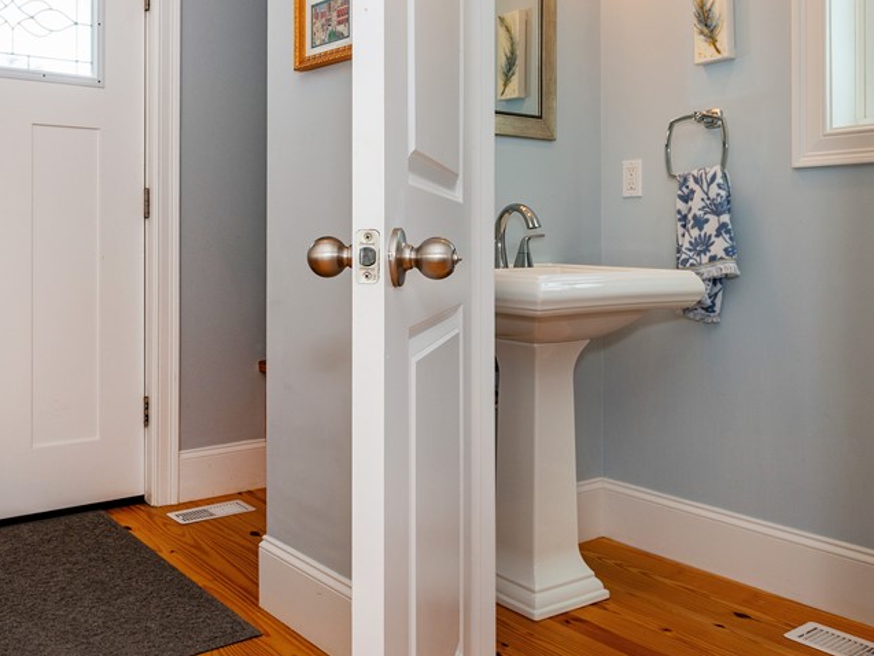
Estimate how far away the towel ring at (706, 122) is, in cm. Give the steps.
Endpoints: (676, 117), (676, 178)
True size ≈ 17.6 cm
Size in pixels = 178 - 117 = 61 px
Focal length ≈ 830 px
Depth = focal length × true size / size in pixels = 830 × 17.6 / 61 = 239.5 cm
